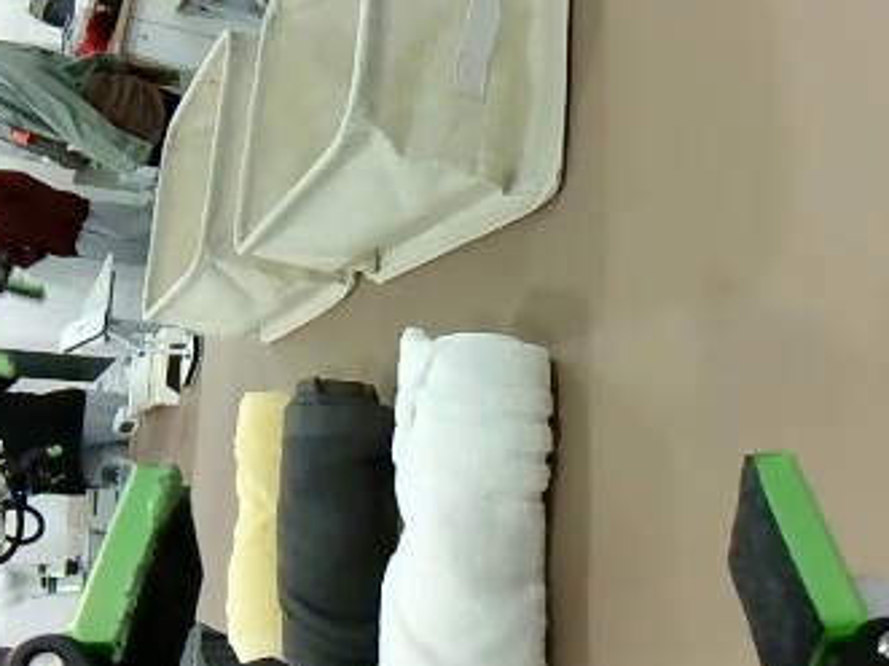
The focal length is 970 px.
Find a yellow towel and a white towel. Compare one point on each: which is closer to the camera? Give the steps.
Yellow towel: pixel (251, 600), depth ≈ 74.8 cm
White towel: pixel (465, 576), depth ≈ 45.4 cm
Compare the depths: 45.4 < 74.8
Closer: white towel
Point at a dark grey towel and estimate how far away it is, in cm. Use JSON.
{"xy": [334, 495], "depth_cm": 63.2}
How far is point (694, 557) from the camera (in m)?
0.403
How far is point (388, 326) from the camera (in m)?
0.740
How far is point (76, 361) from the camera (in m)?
2.567
